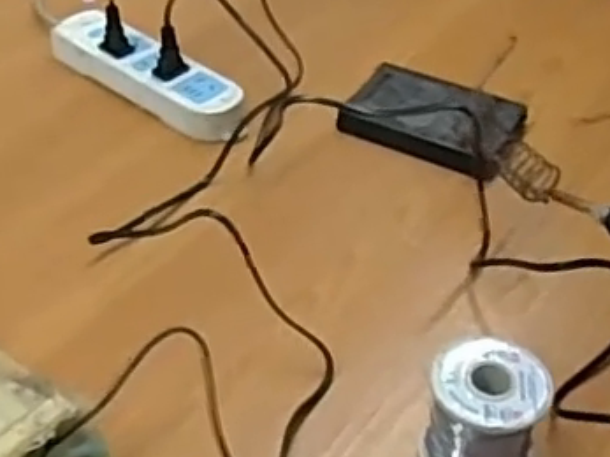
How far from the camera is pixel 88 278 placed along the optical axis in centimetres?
63.1

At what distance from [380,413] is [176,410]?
11.7 cm

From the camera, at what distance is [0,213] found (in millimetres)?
740

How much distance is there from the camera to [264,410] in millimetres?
558

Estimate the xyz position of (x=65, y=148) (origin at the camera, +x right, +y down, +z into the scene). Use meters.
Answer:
(-0.189, -0.063, 0.780)

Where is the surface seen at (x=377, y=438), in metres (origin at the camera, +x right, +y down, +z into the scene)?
(0.040, 0.118, 0.562)

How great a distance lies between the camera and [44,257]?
0.66 m

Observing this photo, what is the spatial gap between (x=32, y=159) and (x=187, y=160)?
12.8 cm

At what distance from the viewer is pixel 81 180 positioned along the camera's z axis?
0.76 m

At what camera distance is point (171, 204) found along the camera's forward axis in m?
0.70

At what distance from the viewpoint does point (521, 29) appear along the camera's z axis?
2.895 ft

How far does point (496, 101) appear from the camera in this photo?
796mm

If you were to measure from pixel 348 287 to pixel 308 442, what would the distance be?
123 mm

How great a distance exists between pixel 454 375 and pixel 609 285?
19.5cm

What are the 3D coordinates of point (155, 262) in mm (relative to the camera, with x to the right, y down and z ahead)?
(-95, 22, 628)

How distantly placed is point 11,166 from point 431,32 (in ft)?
1.28

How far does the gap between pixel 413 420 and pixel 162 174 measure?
28.4 centimetres

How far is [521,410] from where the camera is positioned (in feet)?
1.66
